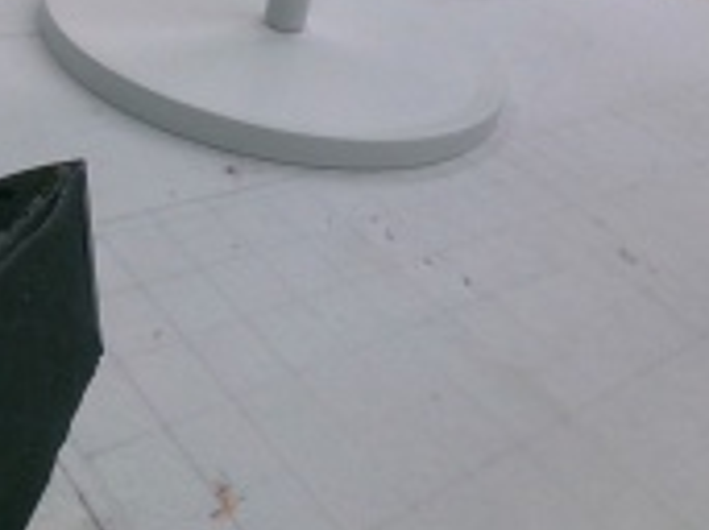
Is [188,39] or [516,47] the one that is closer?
[188,39]

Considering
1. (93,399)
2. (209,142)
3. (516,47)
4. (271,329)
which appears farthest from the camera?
(516,47)

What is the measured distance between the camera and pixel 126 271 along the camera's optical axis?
0.259 m

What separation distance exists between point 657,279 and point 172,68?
19.5 centimetres

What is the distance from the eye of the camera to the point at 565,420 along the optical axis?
0.254 meters

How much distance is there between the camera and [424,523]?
21.5 cm

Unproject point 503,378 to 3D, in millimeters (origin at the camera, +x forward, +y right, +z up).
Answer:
(261, 42, -32)

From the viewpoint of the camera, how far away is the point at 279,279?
27.2 centimetres

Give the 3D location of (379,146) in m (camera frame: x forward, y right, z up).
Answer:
(0.333, 0.009, 0.044)

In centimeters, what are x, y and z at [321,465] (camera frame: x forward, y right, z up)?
(22.1, -0.8, -4.7)

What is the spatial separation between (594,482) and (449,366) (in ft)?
0.160

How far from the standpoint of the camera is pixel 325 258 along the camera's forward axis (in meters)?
0.287

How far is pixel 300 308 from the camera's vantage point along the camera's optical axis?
26.4cm

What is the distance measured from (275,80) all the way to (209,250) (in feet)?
0.342

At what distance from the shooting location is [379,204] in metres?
0.320

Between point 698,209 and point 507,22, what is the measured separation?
18.3 cm

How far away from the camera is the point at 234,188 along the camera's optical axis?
0.306 metres

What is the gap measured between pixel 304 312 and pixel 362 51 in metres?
0.173

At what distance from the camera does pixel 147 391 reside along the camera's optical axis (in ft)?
0.737

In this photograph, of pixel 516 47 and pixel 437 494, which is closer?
pixel 437 494

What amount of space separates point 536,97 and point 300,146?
0.517 feet

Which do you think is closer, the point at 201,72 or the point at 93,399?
the point at 93,399

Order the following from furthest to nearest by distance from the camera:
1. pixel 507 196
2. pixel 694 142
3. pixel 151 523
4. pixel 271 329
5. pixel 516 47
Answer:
pixel 516 47 → pixel 694 142 → pixel 507 196 → pixel 271 329 → pixel 151 523
